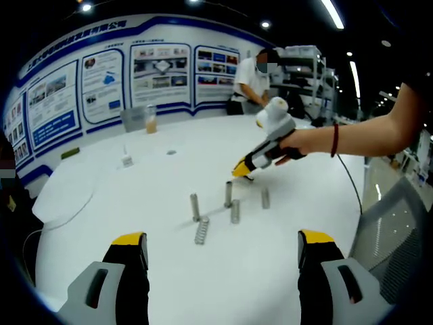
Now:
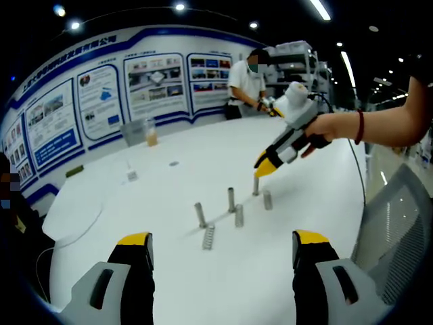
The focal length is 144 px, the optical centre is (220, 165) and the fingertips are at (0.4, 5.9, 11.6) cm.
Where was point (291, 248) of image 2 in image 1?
[297, 248]
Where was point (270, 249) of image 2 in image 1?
[266, 249]
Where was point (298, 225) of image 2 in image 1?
[298, 226]
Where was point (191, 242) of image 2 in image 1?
[184, 235]
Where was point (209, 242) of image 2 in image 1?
[202, 236]
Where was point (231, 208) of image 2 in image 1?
[227, 203]
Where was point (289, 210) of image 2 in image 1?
[286, 210]
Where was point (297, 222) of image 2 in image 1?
[295, 223]
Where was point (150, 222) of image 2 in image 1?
[142, 211]
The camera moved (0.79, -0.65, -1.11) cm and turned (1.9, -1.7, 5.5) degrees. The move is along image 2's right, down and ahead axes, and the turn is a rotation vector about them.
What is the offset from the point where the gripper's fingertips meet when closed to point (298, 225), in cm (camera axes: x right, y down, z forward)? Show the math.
Same point in image 1: (298, 226)
Lens distortion: too large to triangulate
Depth by eye ≈ 23.3 cm
Right of the camera ≈ 15.3 cm
Down from the camera ≈ 11.5 cm
Offset = (right, down, depth) - fingertips = (15.3, 11.5, 23.3) - (0.4, 5.9, 11.6) = (14.9, 5.6, 11.7) cm
Between the fingers? no
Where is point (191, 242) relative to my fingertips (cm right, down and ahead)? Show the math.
Same point in image 1: (184, 235)
Lens distortion: too large to triangulate
Depth by eye ≈ 23.1 cm
Right of the camera ≈ -5.1 cm
Down from the camera ≈ 13.8 cm
Offset = (right, down, depth) - fingertips = (-5.1, 13.8, 23.1) - (0.4, 5.9, 11.6) = (-5.5, 7.9, 11.5) cm
Between the fingers? no
